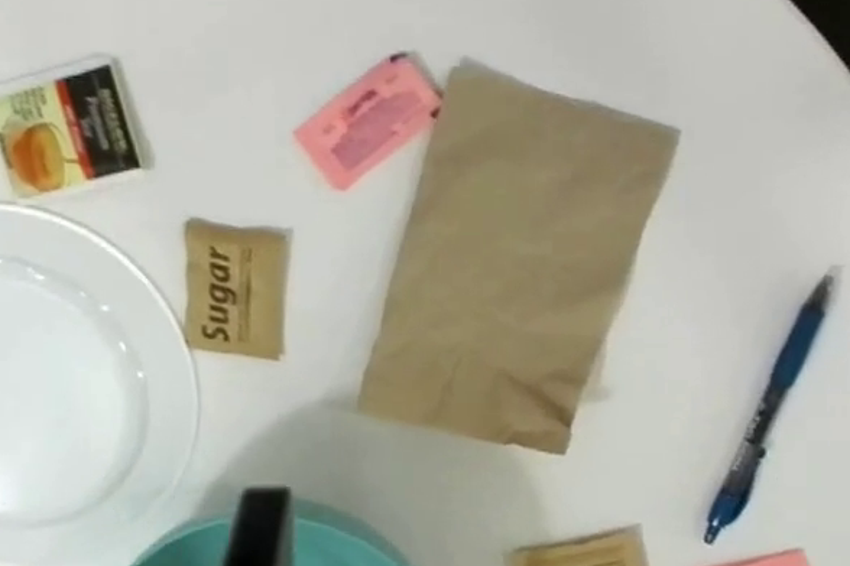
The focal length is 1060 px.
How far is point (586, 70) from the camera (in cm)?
46.2
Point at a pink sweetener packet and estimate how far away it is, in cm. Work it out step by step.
Pixel: (383, 111)
Edges: (314, 162), (426, 78)
Apparent span = sqrt((426 - 314)**2 + (162 - 78)**2) = 140 px
True span ~ 6.2 cm
Depth = focal length * true span / apparent span = 1060 * 6.2 / 140 = 46.9 cm
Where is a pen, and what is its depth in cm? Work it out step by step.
Pixel: (736, 490)
Edges: (712, 542), (834, 268)
Apparent span = sqrt((834 - 712)**2 + (542 - 268)**2) = 300 px
True span ~ 14.3 cm
Depth = focal length * true span / apparent span = 1060 * 14.3 / 300 = 50.5 cm
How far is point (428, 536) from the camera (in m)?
0.540
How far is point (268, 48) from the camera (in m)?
0.466
